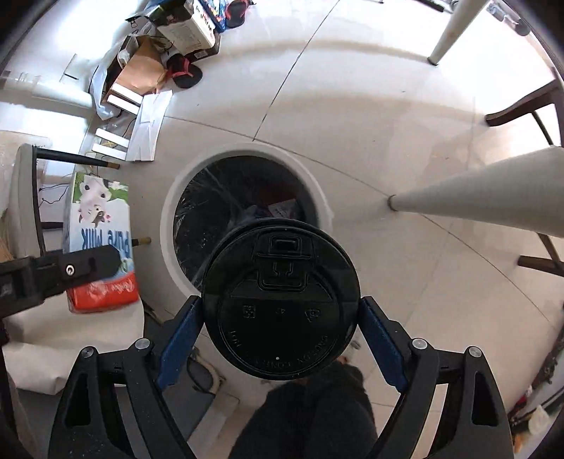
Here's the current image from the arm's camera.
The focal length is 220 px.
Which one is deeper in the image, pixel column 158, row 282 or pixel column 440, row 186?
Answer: Pixel column 158, row 282
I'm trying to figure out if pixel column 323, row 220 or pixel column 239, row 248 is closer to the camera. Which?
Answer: Pixel column 239, row 248
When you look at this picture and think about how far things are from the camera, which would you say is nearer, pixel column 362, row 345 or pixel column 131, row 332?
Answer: Pixel column 131, row 332
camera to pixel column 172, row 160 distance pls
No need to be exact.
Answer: 577 mm
